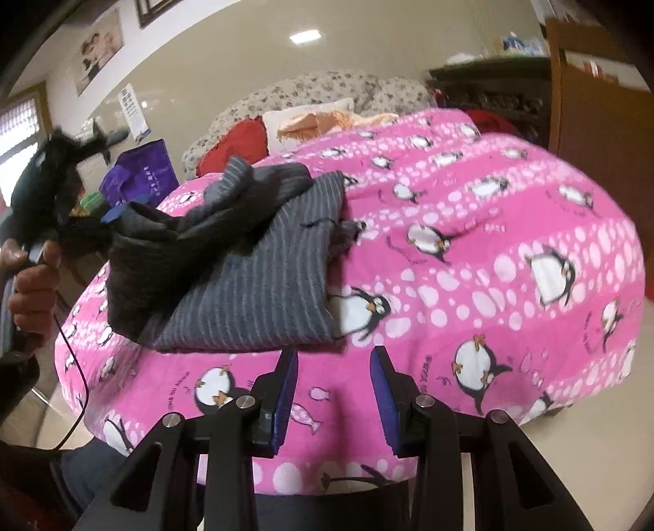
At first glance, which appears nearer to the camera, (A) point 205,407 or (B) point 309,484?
(B) point 309,484

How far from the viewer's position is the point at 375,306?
0.624 ft

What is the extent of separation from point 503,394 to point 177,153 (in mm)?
1779

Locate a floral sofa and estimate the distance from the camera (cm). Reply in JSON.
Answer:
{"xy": [327, 89], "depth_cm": 87.4}

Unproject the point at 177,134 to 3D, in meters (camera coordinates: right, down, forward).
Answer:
(-1.013, -1.039, 1.220)

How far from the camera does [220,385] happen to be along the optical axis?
0.162 m

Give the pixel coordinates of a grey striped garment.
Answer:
[245,261]

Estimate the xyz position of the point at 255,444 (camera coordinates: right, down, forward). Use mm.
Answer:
(-23, 48, 65)

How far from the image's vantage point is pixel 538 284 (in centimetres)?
15.0

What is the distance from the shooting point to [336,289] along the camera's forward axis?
0.710 ft

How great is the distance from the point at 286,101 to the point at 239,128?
247 millimetres

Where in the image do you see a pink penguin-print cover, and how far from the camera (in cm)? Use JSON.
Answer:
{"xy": [491, 253], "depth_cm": 18.6}

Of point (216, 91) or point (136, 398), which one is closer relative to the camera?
point (136, 398)

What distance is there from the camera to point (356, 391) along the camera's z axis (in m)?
0.150

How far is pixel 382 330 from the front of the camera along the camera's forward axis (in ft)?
0.568

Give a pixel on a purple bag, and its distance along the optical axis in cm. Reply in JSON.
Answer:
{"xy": [139, 171], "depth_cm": 68.5}

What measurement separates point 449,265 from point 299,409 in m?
0.167

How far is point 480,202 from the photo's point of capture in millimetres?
227

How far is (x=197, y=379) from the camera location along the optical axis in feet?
0.550

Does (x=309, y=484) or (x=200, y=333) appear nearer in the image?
(x=309, y=484)

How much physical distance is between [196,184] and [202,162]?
1.841 feet

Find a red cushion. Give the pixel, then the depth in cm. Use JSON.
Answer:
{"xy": [237, 139], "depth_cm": 93.5}
